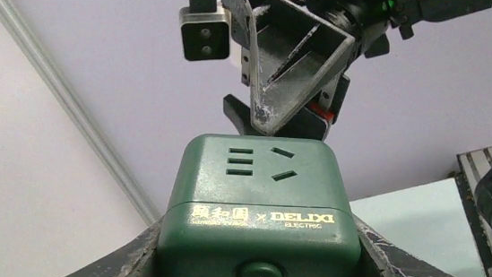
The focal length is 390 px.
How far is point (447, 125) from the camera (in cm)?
71.1
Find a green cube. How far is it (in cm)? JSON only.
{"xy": [258, 246], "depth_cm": 10.0}
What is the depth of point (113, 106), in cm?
84.9
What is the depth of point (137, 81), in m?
0.804
